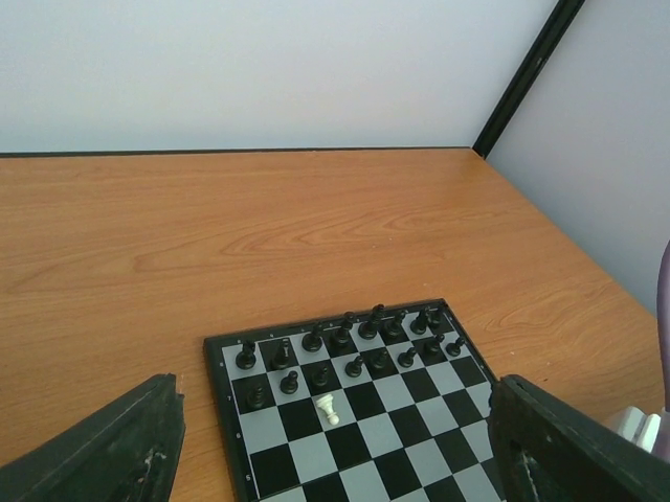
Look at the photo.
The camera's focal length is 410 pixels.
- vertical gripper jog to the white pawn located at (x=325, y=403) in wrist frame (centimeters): down: 18.8
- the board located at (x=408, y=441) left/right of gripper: right
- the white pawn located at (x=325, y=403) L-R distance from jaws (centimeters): left: 0.9
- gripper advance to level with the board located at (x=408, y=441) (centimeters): 18.0
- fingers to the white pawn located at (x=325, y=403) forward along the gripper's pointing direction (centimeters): 18.7
